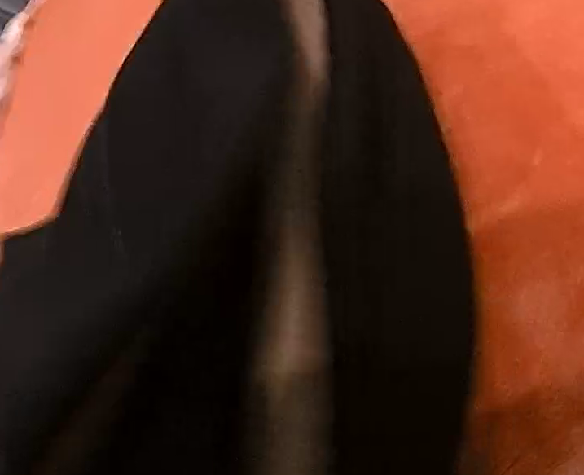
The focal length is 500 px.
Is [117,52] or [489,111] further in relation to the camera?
[117,52]

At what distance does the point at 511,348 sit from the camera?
98mm

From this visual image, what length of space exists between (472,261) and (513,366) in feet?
0.081

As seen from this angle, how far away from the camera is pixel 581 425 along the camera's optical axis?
0.081 meters

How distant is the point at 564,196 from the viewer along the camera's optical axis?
10.0 cm

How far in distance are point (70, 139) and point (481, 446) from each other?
40.6 centimetres

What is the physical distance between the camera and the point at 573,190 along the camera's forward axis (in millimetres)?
98

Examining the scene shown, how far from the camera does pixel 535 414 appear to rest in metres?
0.089

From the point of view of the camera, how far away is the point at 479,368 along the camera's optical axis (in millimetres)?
103

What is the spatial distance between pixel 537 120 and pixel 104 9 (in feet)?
1.716

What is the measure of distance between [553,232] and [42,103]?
2.050 ft

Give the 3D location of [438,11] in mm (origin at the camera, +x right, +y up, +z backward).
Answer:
(48, 71, -144)

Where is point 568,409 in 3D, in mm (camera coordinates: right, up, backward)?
(56, -33, -84)

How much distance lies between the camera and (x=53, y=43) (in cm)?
71.1

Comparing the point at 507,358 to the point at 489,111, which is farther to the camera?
the point at 489,111

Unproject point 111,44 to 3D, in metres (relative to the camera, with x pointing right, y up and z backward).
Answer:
(-0.158, 0.176, -0.408)

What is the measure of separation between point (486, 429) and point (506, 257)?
3.8 cm

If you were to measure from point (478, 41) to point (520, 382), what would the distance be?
0.301ft

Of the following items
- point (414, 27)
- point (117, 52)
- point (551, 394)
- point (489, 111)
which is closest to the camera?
point (551, 394)

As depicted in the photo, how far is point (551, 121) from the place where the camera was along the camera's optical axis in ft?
0.349

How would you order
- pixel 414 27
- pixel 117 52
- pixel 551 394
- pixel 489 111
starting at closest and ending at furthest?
1. pixel 551 394
2. pixel 489 111
3. pixel 414 27
4. pixel 117 52

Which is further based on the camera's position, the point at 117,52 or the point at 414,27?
the point at 117,52

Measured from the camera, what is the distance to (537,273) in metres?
0.099
